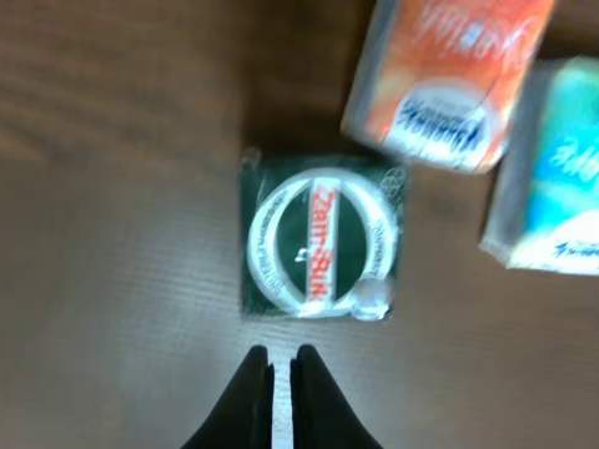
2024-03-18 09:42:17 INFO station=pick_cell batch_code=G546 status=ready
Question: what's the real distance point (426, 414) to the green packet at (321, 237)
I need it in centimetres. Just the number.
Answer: 11.6

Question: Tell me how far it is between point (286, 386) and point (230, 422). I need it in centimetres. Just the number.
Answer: 1.4

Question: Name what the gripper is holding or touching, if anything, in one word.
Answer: Nothing

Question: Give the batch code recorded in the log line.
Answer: G546

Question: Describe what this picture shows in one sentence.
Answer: A dark green Zam-Buk package lies on a dark brown wooden surface near an orange pack and a blue-green pack, with the dark tips of a gripper at the bottom edge.

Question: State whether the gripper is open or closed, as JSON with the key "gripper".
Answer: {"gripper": "closed"}

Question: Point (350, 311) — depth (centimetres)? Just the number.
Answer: 15.8

